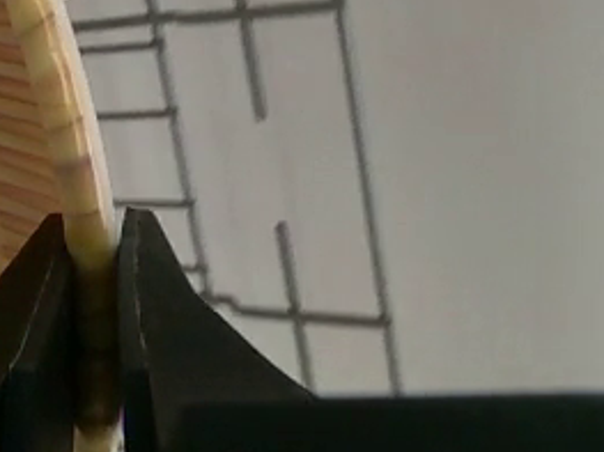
1. Which has the lower depth value, the spot at x=421, y=92 or the spot at x=223, y=370?
I'd say the spot at x=223, y=370.
2. What's the depth of the spot at x=51, y=237 in this frame? Measure in mm. Roughly is fine.
Around 124 millimeters.
3. how far away is the spot at x=115, y=377 from the camera in this shot
Measure in mm. Roughly is fine.
82 millimeters or so.
4. In this picture, how far from the camera is the spot at x=426, y=333? Measure in mm. Roughly is fine.
505 millimeters or so.
